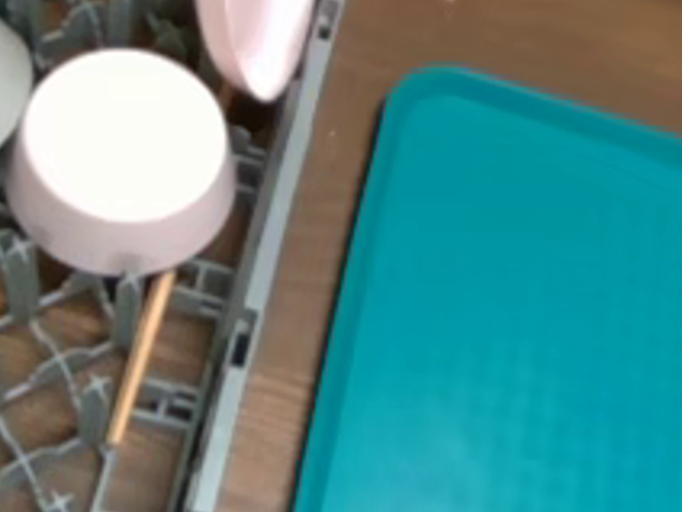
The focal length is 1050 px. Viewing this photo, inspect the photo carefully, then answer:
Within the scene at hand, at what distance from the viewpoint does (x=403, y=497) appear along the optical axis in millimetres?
564

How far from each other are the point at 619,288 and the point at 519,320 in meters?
0.074

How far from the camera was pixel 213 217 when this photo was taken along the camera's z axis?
1.746ft

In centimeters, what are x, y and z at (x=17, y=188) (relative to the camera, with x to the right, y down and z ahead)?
(-15.7, -3.3, 51.1)

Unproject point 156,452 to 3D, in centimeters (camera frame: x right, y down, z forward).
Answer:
(-9.4, 9.9, 53.8)

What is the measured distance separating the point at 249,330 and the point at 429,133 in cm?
22.8

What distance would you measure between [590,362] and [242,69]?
27.1 centimetres

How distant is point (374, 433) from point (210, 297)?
0.115 metres

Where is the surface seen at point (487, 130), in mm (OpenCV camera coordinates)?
(95, -82, 675)

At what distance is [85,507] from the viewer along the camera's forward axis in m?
0.520

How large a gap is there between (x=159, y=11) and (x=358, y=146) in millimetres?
146

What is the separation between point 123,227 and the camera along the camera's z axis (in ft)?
1.638

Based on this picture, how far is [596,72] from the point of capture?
72.1 cm

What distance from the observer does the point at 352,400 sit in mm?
579

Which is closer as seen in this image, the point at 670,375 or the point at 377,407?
the point at 377,407

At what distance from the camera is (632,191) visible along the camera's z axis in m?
0.682

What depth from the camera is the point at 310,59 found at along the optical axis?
1.796ft

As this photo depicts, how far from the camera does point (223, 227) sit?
0.601 metres

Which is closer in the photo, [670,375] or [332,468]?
[332,468]

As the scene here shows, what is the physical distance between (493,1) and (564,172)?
13.9 centimetres
